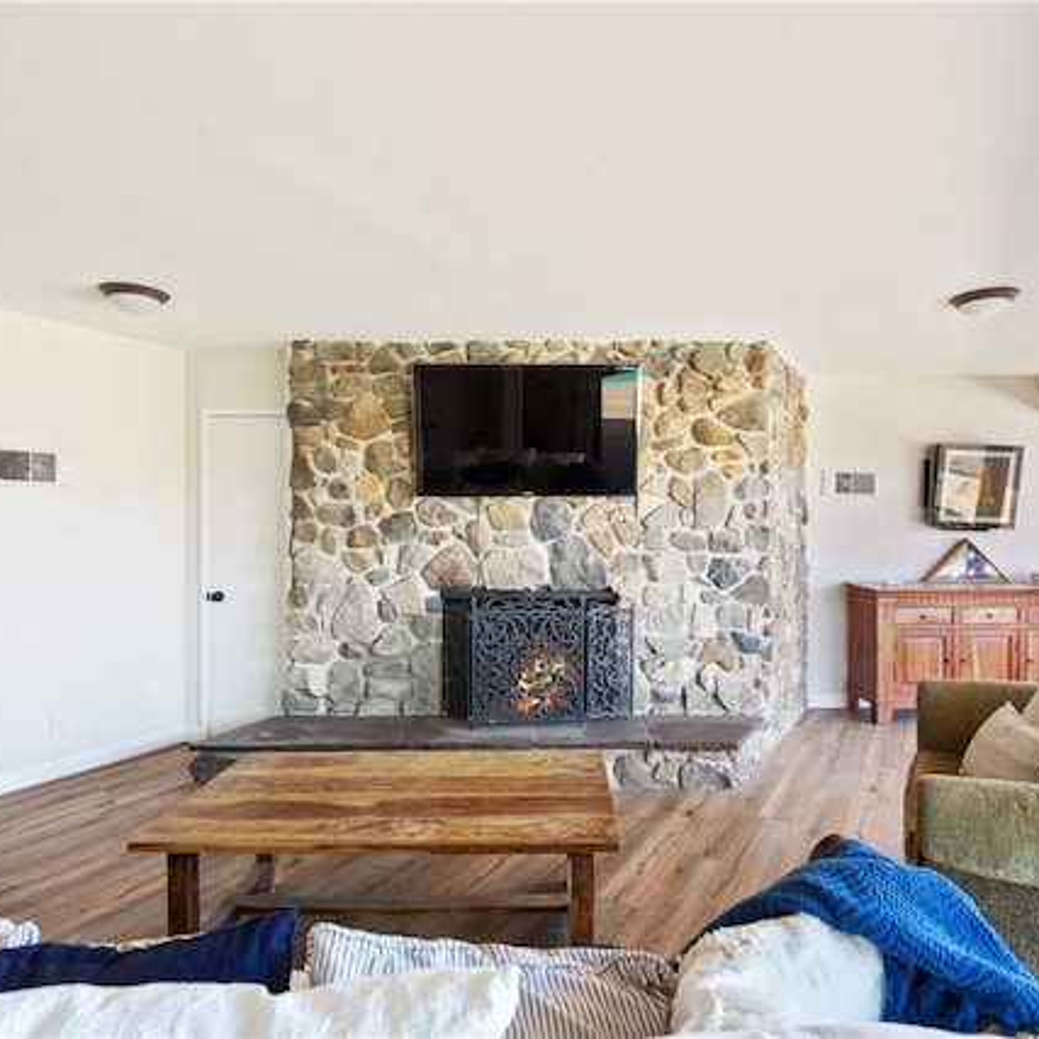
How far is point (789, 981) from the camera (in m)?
0.789
